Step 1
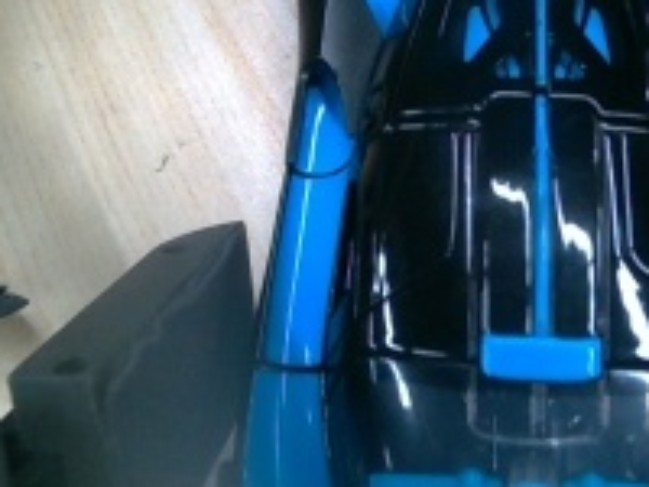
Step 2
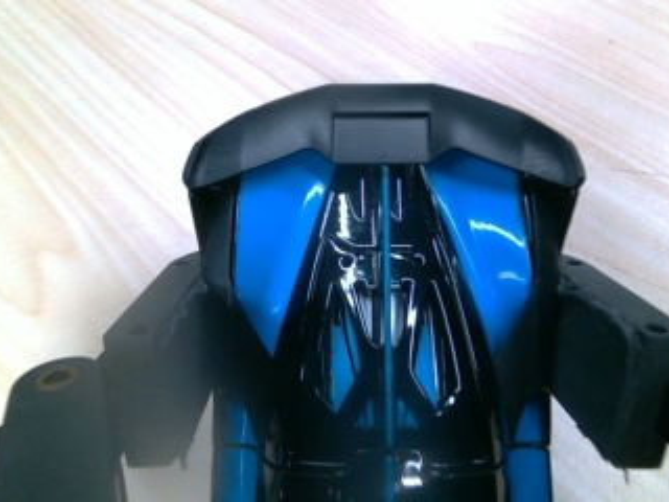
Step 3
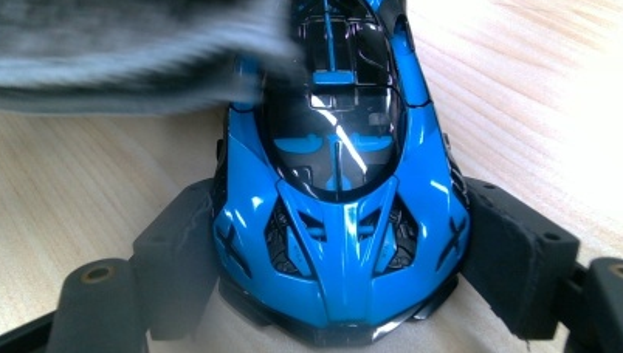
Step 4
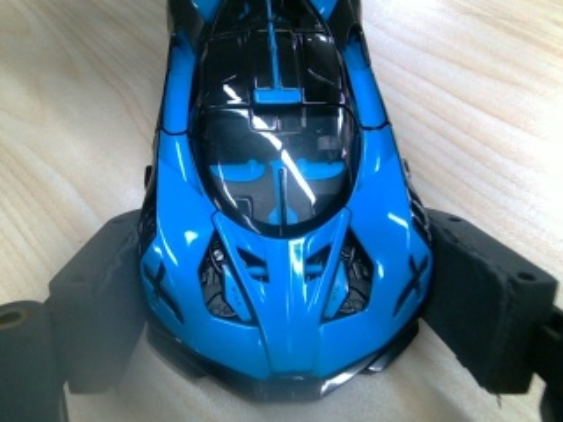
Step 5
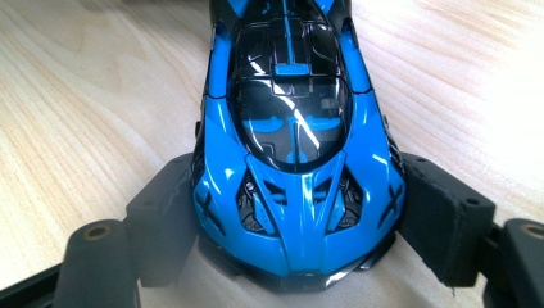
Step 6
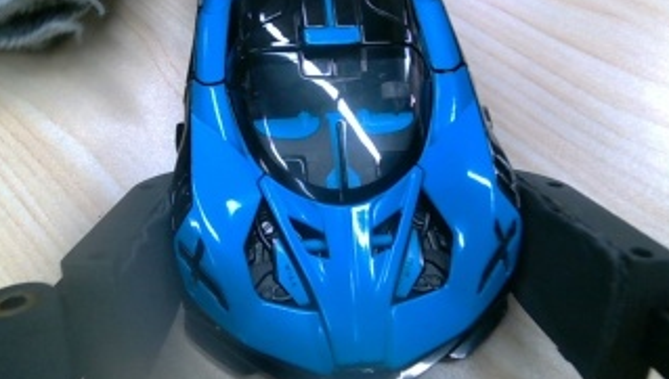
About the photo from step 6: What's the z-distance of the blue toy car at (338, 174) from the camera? 3.3 inches
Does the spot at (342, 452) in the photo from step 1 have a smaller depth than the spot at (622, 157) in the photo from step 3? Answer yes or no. Yes
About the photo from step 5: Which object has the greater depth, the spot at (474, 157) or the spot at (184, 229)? The spot at (474, 157)
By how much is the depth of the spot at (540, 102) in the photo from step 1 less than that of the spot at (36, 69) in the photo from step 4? 2.9 inches
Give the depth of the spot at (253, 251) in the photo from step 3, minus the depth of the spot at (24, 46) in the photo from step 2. -5.1 inches
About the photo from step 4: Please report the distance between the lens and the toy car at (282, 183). 3.2 inches
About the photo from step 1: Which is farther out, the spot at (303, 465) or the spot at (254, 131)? The spot at (254, 131)
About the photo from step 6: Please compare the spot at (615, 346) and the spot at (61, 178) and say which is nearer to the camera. The spot at (615, 346)
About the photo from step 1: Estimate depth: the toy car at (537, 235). 2.5 inches
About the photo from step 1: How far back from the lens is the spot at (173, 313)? 2.9 inches
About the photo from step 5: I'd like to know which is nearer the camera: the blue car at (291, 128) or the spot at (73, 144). The blue car at (291, 128)
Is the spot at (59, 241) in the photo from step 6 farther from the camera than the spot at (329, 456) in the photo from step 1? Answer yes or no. Yes
